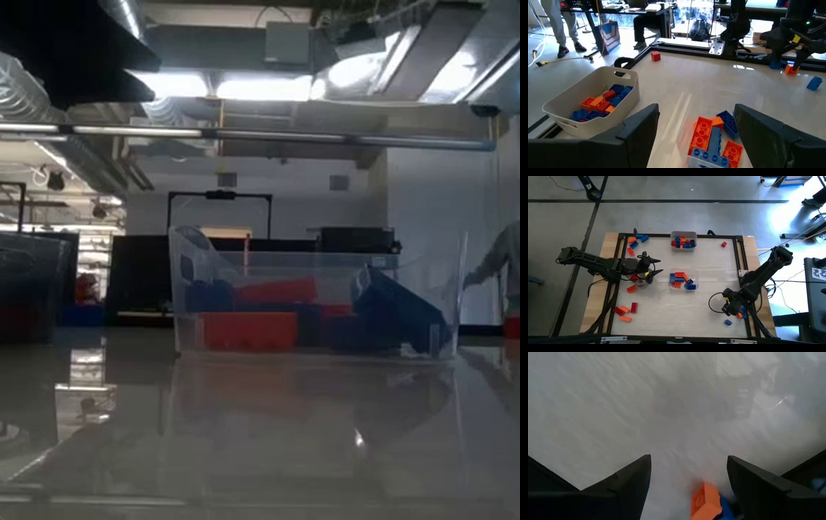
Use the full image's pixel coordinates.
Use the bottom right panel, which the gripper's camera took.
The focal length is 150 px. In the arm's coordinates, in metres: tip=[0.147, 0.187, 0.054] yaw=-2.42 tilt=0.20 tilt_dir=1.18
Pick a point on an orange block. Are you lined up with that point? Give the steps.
Orange block: pixel (705, 501)
Spot straight below the gripper: (696, 431)
Gap right in the picture ≈ 0.015 m
Gap up in the picture ≈ -0.065 m
Picture right, in the arm's axes = (cos(yaw), sin(yaw)) = (cos(-2.42), sin(-2.42)) = (-0.751, -0.661)
Picture up, in the arm's axes = (-sin(yaw), cos(yaw)) = (0.661, -0.751)
Move = gap right × picture right + gap up × picture up = 0.015 × (-0.751, -0.661) + (-0.065) × (0.661, -0.751) = (-0.054, 0.039) m
New position = tip + move = (0.147, 0.187) + (-0.054, 0.039) = (0.093, 0.226) m
Distance to move = √((-0.054)² + 0.039²) = 0.067 m
Lined up (within 0.02 m)? 0.067 ≥ 0.02, so no
